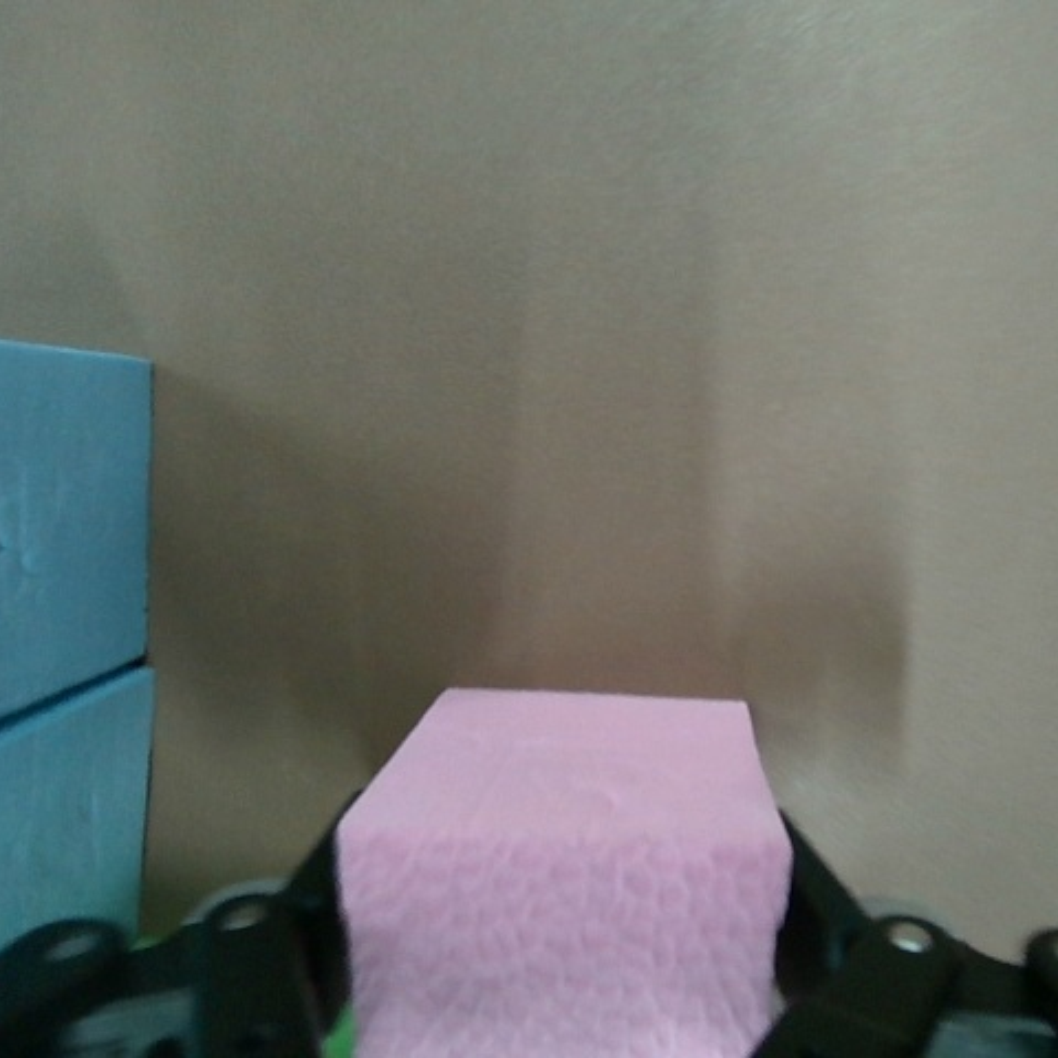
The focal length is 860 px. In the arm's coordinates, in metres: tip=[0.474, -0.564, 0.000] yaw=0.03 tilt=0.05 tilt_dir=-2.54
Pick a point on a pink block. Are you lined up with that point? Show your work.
Pink block: pixel (565, 860)
Going straight down, the gripper lands at: (570, 861)
Error right in the picture: about 0.006 m
Error up in the picture: about 0.026 m
Picture right, in the arm's axes = (cos(yaw), sin(yaw)) = (cos(0.03), sin(0.03)) = (1.000, 0.030)
Picture up, in the arm's axes = (-sin(yaw), cos(yaw)) = (-0.030, 1.000)
Move = error right * picture right + error up * picture up = 0.006 * (1.000, 0.030) + 0.026 * (-0.030, 1.000) = (0.005, 0.026) m
Target = tip + move = (0.474, -0.564) + (0.005, 0.026) = (0.479, -0.538) m
Length of the move = sqrt(0.005^2 + 0.026^2) = 0.026 m
Lined up (within 0.02 m)? 0.026 >= 0.02, so no
